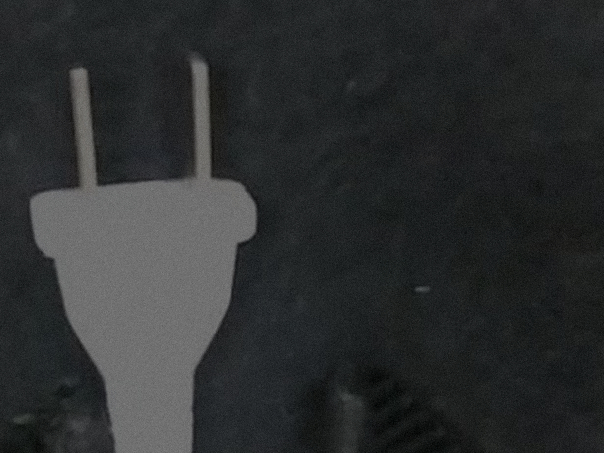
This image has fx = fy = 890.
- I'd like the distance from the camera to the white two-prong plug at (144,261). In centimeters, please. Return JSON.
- {"value_cm": 10.2}
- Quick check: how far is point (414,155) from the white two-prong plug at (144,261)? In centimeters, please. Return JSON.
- {"value_cm": 3.5}
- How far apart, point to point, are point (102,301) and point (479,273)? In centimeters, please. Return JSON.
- {"value_cm": 4.8}
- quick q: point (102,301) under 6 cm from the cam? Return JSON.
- {"value": false}
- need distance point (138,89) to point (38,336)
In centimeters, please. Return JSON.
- {"value_cm": 3.3}
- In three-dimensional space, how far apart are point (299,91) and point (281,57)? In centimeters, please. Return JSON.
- {"value_cm": 0.4}
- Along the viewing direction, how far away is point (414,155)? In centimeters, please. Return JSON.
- {"value_cm": 11.0}
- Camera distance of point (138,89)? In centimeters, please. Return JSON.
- {"value_cm": 9.9}
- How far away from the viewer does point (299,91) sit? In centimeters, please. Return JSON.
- {"value_cm": 10.4}
